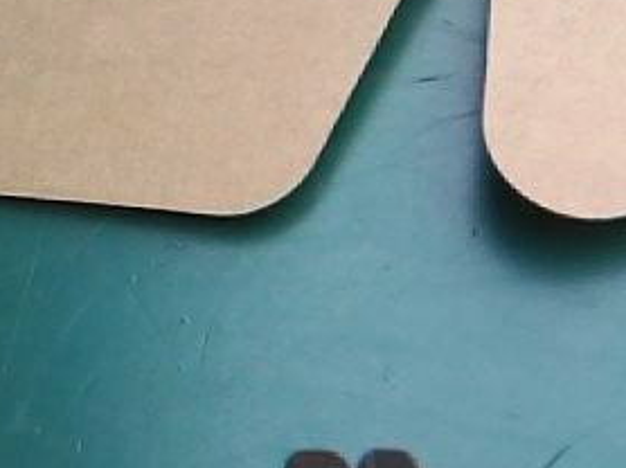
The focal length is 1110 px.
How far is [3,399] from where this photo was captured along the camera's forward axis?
0.727 ft

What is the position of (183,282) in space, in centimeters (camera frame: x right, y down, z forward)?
(-2.6, 1.0, 22.8)

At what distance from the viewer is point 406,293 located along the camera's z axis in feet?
0.731

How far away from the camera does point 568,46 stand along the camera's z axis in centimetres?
23.2

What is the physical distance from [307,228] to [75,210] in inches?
1.94

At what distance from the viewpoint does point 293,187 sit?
23.0cm

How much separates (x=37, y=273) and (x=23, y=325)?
0.011 metres

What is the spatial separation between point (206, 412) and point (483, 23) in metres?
0.103

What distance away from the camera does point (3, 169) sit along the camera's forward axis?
0.239 m

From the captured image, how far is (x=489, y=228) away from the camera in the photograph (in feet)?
0.742

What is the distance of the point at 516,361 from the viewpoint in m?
0.216

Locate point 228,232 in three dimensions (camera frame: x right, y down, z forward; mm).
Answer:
(-17, 0, 231)

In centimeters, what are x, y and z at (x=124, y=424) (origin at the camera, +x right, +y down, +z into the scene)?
(-3.7, 3.7, 21.8)

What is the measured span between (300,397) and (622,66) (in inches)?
3.74

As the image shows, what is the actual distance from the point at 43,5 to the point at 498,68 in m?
0.103

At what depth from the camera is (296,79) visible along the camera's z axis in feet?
0.787

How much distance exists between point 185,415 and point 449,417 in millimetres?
51

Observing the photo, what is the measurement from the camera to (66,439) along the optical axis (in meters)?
0.217
